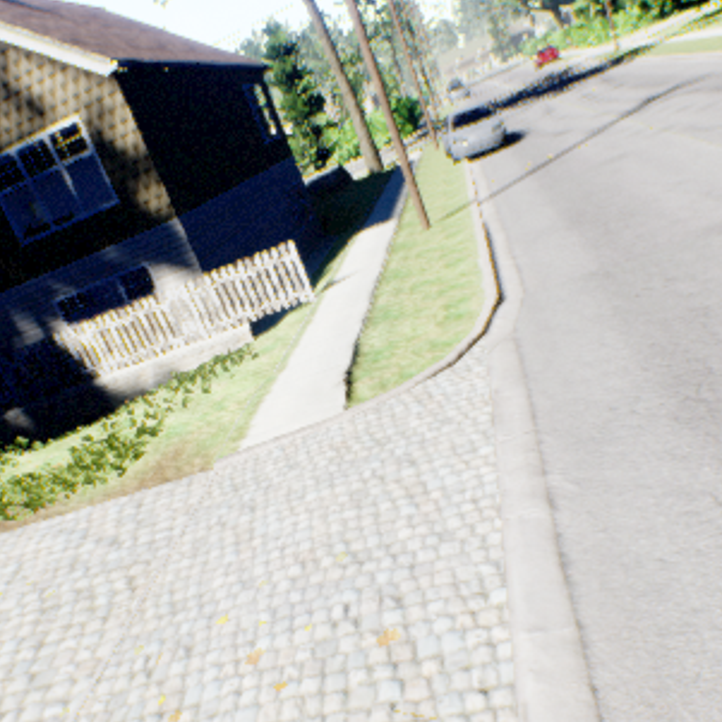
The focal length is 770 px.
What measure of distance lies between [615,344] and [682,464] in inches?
106

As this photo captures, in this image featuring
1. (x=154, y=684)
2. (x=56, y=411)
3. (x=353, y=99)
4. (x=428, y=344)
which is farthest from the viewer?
(x=353, y=99)

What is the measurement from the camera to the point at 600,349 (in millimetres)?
8118

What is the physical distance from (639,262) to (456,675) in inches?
292

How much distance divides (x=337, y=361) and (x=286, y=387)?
32.8 inches

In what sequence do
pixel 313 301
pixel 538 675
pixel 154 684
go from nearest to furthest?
pixel 538 675, pixel 154 684, pixel 313 301

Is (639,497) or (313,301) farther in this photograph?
(313,301)

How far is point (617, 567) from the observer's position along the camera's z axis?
475 cm

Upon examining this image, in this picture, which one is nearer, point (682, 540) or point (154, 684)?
point (682, 540)

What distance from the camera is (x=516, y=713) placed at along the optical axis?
12.7ft

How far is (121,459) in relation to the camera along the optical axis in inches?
416

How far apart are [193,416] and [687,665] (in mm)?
8779

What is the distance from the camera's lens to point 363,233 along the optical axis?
2168 cm

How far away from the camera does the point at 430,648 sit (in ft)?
15.0

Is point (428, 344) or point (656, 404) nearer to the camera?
point (656, 404)

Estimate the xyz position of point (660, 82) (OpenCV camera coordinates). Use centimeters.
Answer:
(1007, -926, 2821)

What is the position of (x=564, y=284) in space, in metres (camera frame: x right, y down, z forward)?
(2.70, -0.97, 10.73)

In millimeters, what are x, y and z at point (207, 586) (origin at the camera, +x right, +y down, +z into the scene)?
(-1324, 1946, 6323)

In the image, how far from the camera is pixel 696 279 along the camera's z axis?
9.00 metres

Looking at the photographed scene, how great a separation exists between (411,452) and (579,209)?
8.82 metres

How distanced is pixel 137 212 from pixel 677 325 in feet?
44.9

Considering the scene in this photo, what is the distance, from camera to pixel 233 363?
1349cm

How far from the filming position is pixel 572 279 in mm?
10834
